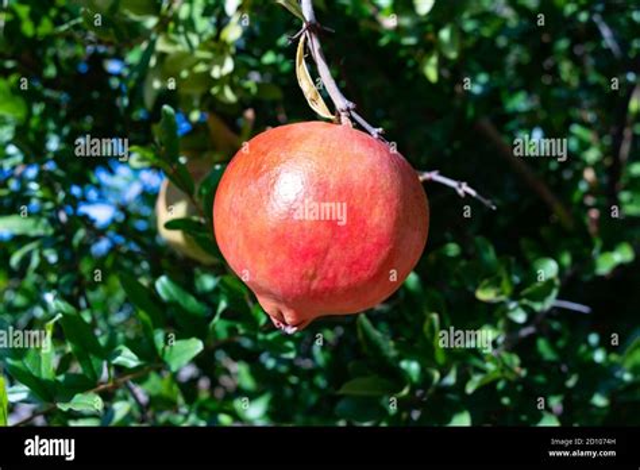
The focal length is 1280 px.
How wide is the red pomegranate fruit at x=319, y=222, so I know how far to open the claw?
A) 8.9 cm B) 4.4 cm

A

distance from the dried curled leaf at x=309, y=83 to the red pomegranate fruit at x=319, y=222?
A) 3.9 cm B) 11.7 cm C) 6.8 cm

C

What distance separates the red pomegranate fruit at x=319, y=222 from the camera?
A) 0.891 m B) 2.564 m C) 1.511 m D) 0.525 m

D

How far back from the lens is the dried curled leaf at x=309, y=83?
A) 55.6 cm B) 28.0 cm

A

